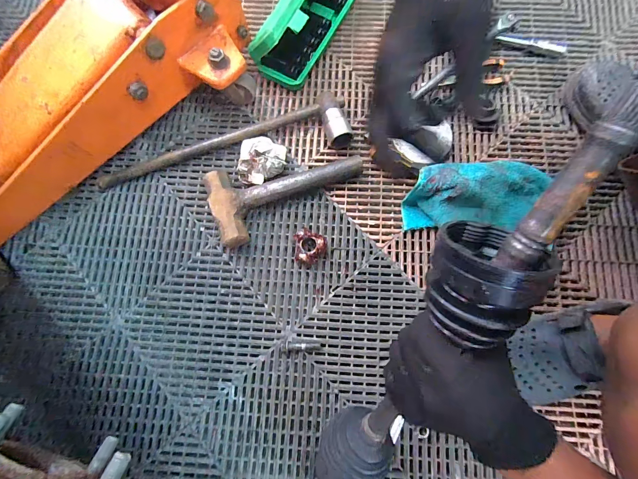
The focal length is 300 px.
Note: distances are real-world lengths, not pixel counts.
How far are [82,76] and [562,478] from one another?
0.697m

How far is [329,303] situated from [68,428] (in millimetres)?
435

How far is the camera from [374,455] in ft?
1.057

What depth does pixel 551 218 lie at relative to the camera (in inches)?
6.94

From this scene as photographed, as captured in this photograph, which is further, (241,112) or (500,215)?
(241,112)

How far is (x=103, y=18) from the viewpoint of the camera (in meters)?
0.445

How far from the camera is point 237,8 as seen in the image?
496 mm

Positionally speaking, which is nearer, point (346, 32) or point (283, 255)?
point (283, 255)

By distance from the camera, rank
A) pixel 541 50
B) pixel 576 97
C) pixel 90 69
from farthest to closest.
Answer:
pixel 541 50
pixel 576 97
pixel 90 69

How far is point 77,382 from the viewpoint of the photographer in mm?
476

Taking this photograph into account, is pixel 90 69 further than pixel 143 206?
No

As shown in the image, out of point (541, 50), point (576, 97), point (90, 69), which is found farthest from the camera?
point (541, 50)

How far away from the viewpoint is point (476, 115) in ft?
1.763

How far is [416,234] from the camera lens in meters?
0.507

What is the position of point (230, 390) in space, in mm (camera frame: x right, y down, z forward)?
(-137, 235, 472)

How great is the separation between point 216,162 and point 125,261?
0.233m

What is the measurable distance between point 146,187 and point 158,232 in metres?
0.088

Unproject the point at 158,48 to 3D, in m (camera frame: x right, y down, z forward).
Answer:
(-0.239, -0.284, 0.454)

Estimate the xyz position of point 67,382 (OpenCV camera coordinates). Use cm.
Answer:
(-39.3, 22.4, 47.5)

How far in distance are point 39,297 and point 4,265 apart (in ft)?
0.241

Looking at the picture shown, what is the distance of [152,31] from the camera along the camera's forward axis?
1.439 feet

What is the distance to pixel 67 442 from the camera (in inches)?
17.70

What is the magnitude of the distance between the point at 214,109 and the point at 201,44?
4.21 inches
